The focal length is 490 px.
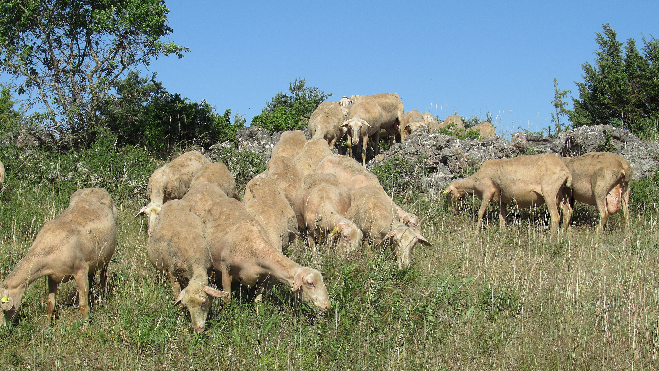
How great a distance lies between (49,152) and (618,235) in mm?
14606

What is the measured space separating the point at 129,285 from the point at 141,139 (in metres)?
9.69

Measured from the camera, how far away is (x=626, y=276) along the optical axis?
24.0 feet

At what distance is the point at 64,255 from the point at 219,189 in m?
3.54

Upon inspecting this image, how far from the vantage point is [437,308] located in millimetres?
6672

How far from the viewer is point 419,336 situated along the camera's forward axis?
20.0 feet

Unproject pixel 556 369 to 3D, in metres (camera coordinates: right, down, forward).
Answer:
(2.54, 2.05, 5.51)

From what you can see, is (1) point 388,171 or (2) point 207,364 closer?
(2) point 207,364

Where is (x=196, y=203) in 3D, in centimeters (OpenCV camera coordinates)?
(-233, 32, 864)

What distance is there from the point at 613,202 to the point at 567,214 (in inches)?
38.3

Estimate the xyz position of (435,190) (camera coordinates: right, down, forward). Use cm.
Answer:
(284, 14, 1320)

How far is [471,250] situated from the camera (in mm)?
8961

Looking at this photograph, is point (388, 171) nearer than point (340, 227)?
No

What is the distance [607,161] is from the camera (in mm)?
10562

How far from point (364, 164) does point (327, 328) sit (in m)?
9.34

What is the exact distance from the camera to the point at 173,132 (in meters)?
16.5

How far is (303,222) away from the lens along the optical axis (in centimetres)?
960

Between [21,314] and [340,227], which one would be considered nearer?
[21,314]

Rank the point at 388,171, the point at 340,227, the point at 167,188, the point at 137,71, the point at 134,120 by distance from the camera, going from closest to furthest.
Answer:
1. the point at 340,227
2. the point at 167,188
3. the point at 388,171
4. the point at 134,120
5. the point at 137,71

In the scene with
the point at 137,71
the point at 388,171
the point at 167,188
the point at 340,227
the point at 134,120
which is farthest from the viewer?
the point at 137,71

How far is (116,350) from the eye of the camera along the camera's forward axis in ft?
18.9

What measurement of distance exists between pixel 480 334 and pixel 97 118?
12731mm

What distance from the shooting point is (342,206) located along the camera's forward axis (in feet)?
31.3
